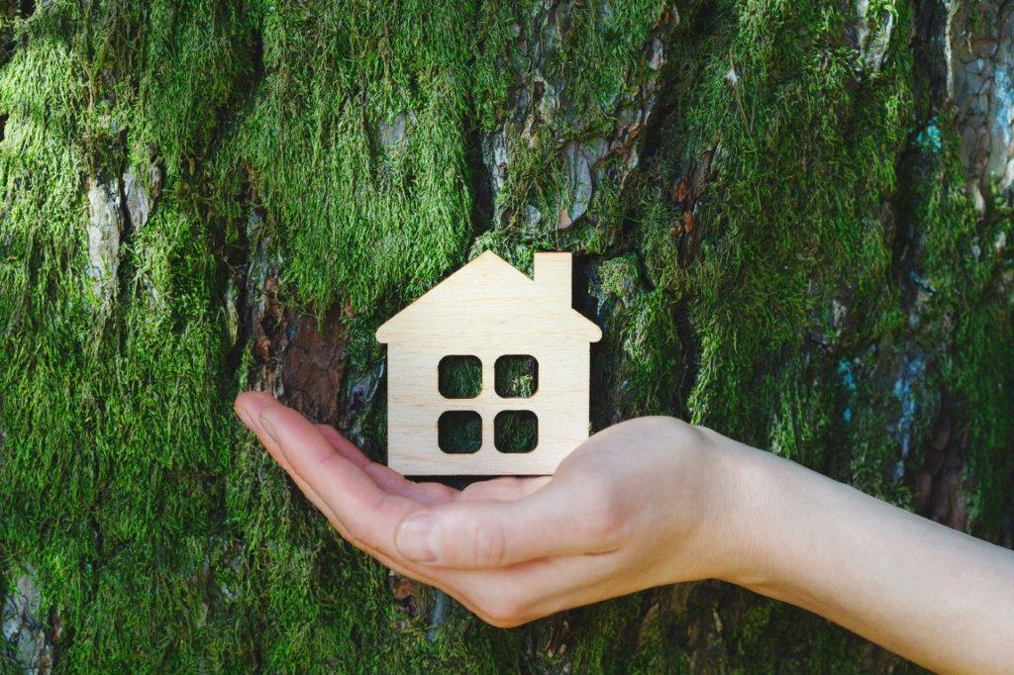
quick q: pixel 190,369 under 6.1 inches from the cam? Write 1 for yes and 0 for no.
0
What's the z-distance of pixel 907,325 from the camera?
15.4 inches
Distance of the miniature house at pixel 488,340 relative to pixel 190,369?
3.8 inches
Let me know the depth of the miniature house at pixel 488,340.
13.9 inches
